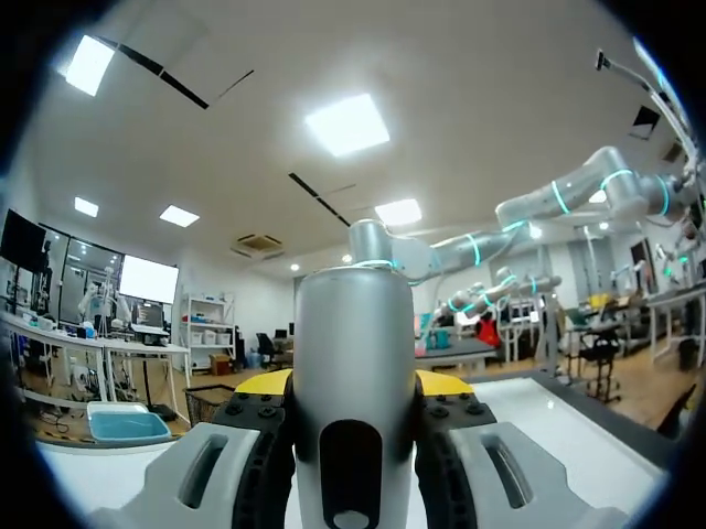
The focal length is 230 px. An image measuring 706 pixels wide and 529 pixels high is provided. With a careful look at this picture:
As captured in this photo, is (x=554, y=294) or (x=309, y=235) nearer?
(x=554, y=294)

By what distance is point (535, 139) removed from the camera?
1664mm

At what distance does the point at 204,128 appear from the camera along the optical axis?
1.517 metres

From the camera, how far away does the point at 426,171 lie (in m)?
2.482

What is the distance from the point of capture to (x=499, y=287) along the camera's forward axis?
136.5cm

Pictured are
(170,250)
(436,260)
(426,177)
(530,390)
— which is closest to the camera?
(530,390)

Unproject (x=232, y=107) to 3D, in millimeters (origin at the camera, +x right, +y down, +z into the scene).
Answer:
(-1071, -1404, 1391)

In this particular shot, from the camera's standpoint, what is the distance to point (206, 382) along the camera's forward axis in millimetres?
2814

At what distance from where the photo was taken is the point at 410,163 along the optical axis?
2.353 metres

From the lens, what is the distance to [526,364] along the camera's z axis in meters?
3.070

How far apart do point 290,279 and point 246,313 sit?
1.709 metres

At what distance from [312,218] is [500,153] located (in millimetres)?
2772

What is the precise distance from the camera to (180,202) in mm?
2535

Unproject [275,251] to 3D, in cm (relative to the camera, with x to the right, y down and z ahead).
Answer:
(-174.7, -43.9, 467.8)

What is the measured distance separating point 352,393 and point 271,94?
6.841ft

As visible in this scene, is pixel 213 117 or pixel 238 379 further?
pixel 238 379

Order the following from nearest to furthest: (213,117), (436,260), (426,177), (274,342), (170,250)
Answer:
(436,260) → (213,117) → (426,177) → (170,250) → (274,342)

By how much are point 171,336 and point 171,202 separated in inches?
106.64

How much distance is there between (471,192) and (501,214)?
265.4cm

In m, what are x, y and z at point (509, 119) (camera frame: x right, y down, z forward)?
(1.447, -1.476, 1.531)

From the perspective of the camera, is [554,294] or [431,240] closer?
[554,294]

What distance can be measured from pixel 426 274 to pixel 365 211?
295.8cm

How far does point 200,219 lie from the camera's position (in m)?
3.096
